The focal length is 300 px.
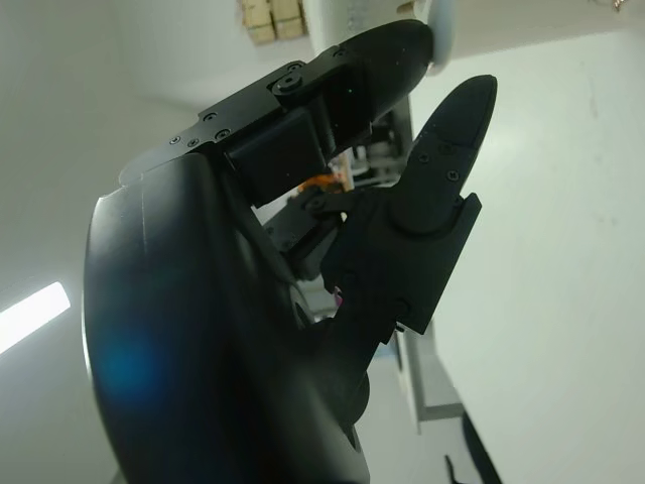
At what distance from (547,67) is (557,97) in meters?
0.025

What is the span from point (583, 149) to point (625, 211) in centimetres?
5.0

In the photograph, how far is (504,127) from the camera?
289 mm

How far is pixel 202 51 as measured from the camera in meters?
3.056

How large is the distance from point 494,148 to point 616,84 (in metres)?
0.147

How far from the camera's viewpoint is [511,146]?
11.18 inches

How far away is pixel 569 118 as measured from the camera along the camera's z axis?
21.0 centimetres

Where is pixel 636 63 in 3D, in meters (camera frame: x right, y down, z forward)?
(0.175, -0.093, 0.154)

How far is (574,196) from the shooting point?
221 mm

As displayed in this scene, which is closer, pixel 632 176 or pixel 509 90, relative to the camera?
pixel 632 176

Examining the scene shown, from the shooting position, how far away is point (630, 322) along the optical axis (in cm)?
19.4

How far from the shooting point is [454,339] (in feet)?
1.982

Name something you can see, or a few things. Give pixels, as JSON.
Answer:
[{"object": "lever", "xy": [445, 28]}]

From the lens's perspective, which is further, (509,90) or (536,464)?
(536,464)

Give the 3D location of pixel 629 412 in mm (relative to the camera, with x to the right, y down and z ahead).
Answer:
(228, 129, 205)

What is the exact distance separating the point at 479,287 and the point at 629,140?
0.296 metres

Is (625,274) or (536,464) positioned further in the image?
(536,464)

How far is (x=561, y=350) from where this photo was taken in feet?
0.894
